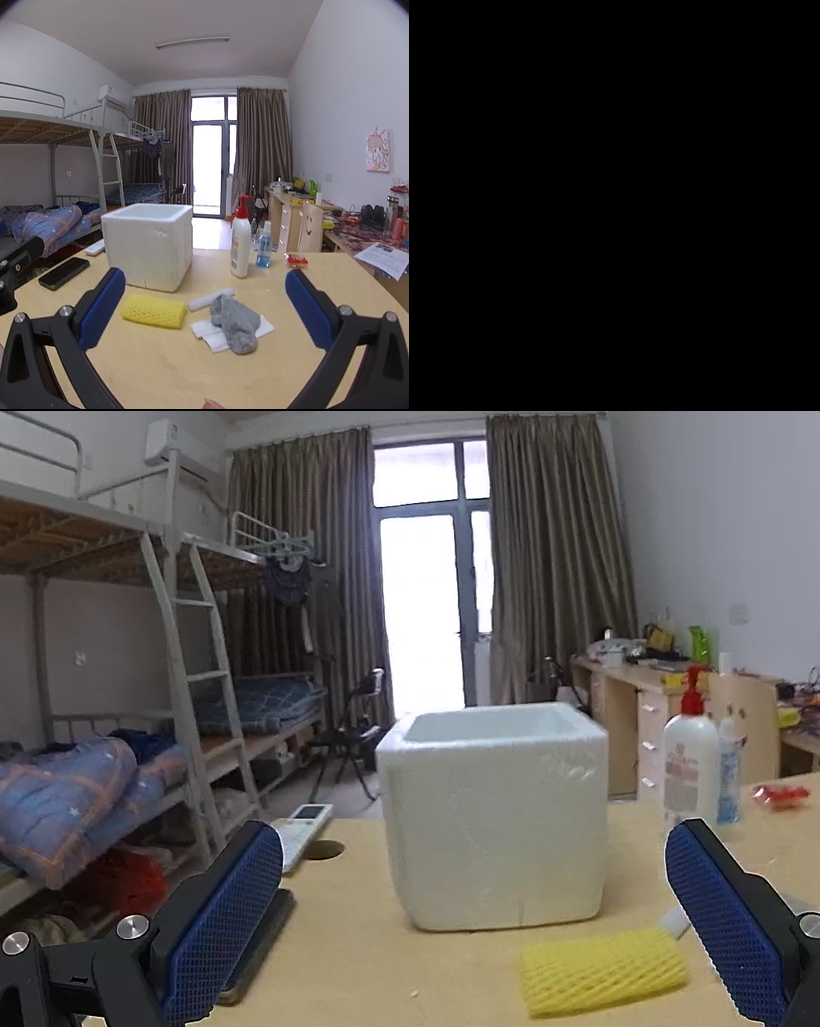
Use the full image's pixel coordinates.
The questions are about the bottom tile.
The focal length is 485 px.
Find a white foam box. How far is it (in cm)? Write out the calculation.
Location: (498, 815)
Endpoints: (384, 824), (607, 811)
Span in the image = sqrt((607 - 384)**2 + (824 - 811)**2) = 223 px
Actual span ~ 16.6 cm
Depth = focal length * actual span / span in the image = 485 * 16.6 / 223 = 36.1 cm
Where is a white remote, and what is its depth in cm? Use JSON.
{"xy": [304, 824], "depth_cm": 54.9}
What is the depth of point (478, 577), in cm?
379.2
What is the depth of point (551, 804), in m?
0.341
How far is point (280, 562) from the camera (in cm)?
269.1
